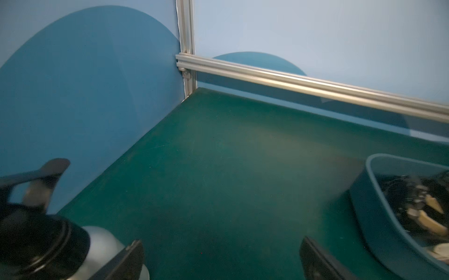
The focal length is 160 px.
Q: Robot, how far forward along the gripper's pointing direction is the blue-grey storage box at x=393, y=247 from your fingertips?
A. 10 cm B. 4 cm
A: B
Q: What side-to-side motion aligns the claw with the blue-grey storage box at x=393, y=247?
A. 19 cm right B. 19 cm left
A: A
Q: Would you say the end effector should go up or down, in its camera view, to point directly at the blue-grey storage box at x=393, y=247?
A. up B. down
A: B
